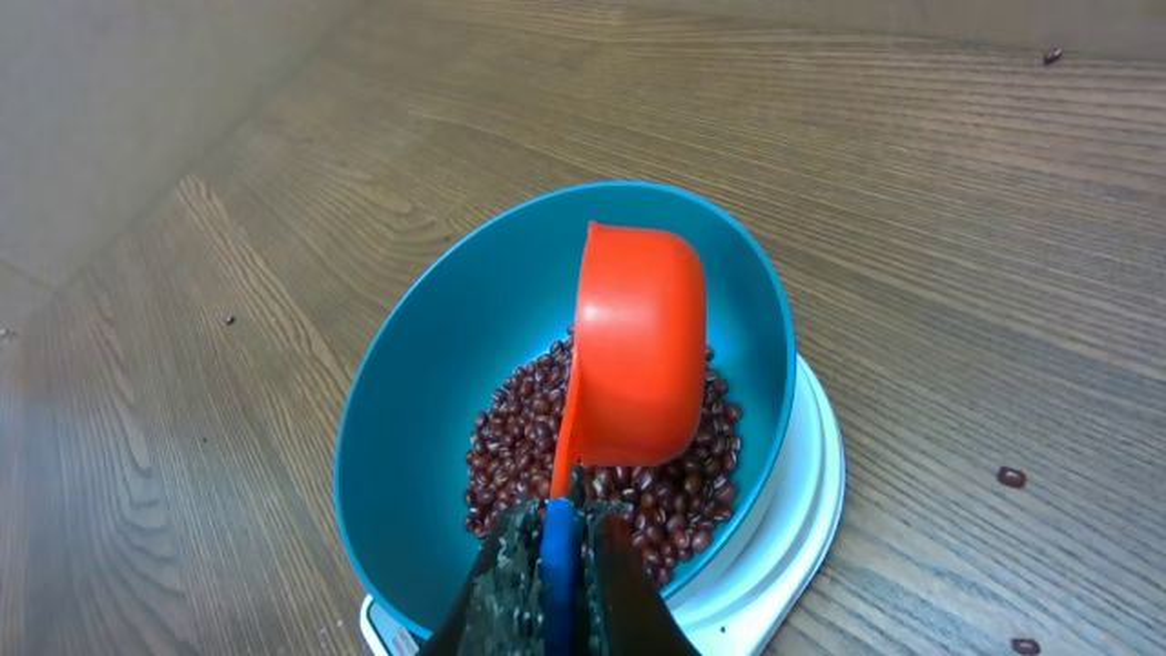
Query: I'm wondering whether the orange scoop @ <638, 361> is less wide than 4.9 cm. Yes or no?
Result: Yes
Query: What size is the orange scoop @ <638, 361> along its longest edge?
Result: 5.9 cm
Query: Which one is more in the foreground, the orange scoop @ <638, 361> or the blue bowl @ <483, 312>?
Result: The orange scoop
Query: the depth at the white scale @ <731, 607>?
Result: 20.0 cm
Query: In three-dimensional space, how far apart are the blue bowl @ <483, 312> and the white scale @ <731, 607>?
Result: 15.5 cm
